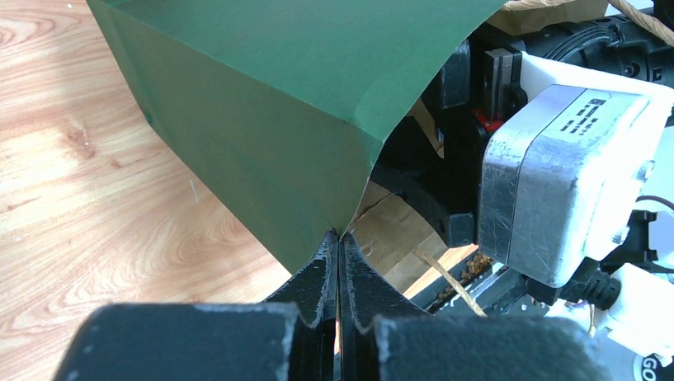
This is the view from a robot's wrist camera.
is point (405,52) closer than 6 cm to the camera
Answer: no
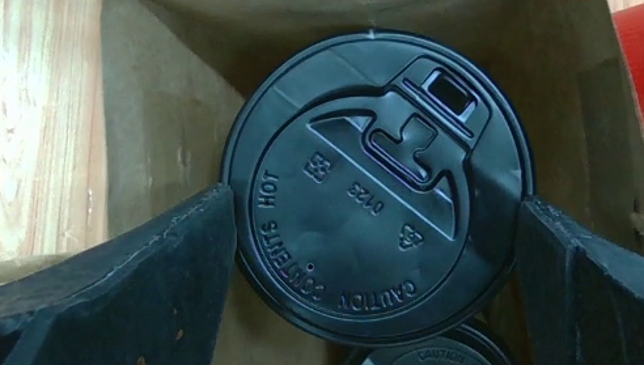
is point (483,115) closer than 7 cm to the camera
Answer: no
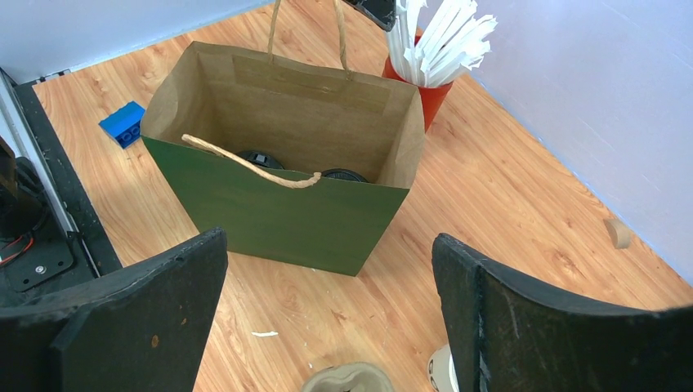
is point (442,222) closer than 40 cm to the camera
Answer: no
